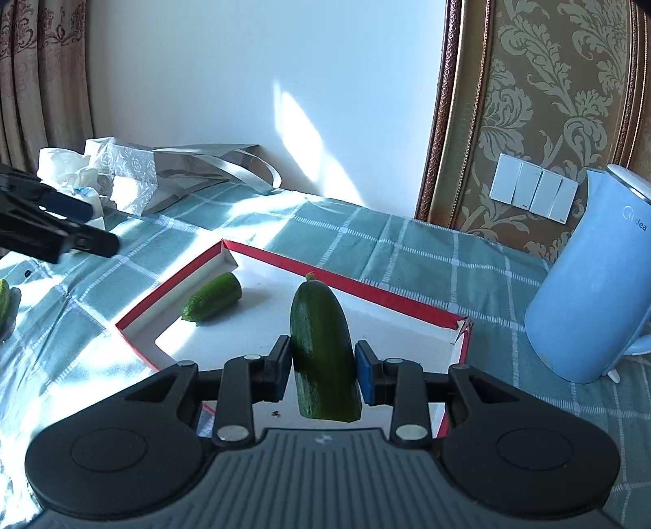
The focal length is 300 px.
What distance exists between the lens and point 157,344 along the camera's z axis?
28.1 centimetres

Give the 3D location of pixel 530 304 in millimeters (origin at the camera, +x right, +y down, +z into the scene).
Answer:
(275, 45, 335)

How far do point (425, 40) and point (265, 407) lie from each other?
0.63 metres

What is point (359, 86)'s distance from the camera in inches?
21.38

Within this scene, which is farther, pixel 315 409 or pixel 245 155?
pixel 245 155

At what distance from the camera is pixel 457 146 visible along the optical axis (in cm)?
46.2

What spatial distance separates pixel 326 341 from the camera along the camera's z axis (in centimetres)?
13.0

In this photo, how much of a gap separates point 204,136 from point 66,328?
0.66 metres

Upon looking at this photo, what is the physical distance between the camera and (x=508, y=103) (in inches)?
15.19

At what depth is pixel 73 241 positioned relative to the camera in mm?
141

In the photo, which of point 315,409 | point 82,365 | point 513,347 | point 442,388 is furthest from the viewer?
point 513,347

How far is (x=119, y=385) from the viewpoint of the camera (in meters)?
0.24

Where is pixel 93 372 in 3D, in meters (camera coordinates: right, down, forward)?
(-0.243, 0.108, 0.242)

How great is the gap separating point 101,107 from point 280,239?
3.478ft

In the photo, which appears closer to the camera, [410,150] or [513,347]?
[513,347]

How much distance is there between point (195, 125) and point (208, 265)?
0.60 meters

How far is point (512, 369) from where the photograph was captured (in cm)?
27.4

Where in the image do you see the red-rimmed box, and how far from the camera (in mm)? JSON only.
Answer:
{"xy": [391, 303], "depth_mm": 315}
